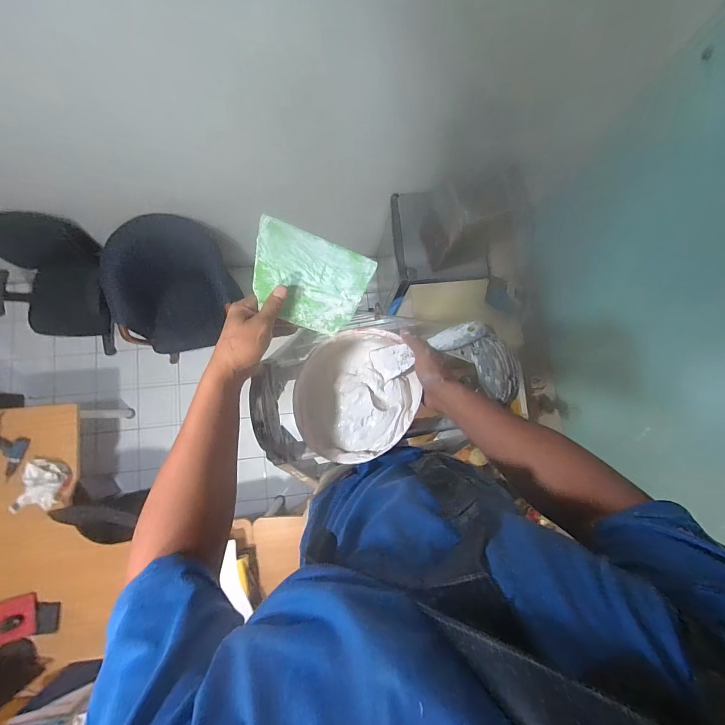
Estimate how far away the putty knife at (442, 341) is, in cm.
54.2
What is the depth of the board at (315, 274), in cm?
48.0
